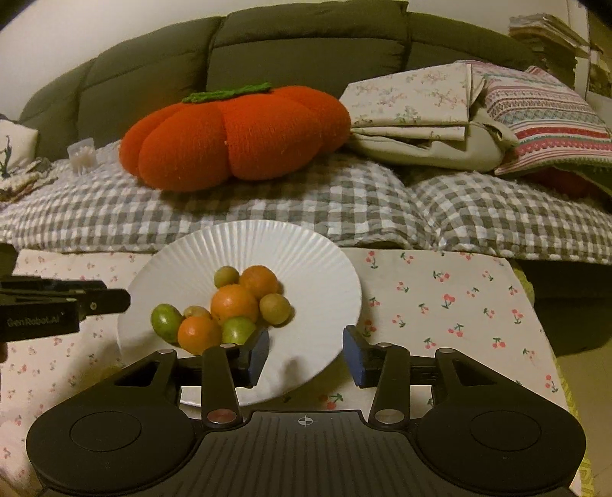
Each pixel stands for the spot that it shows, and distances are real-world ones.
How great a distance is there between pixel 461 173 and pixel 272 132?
307mm

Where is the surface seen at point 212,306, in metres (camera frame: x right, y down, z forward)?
(-0.079, 0.035, 0.227)

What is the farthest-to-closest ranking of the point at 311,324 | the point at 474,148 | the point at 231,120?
the point at 474,148 → the point at 231,120 → the point at 311,324

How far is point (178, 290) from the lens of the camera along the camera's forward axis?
0.261 meters

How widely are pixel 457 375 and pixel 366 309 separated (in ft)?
0.631

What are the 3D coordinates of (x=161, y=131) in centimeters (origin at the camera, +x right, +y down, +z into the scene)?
(-18.3, -16.8, 29.8)

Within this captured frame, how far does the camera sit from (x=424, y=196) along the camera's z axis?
41.3cm

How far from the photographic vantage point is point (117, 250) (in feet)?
1.088

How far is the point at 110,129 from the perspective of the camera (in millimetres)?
735

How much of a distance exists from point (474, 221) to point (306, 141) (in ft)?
0.751

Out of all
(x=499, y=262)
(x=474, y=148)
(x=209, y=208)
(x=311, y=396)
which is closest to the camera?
(x=311, y=396)

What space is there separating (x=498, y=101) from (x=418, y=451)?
55.9 centimetres

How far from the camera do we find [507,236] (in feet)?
0.991

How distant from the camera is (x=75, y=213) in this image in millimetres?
347

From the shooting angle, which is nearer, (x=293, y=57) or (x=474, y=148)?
(x=474, y=148)

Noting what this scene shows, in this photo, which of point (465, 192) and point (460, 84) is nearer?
point (465, 192)

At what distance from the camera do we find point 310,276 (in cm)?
26.4

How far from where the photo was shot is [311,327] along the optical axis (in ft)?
0.726

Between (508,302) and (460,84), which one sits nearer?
(508,302)

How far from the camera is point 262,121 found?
0.298 metres

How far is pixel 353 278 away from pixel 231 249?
13.6 centimetres

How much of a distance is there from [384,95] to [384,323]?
45.7 centimetres

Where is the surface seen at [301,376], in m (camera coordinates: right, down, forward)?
(-0.004, 0.071, 0.172)
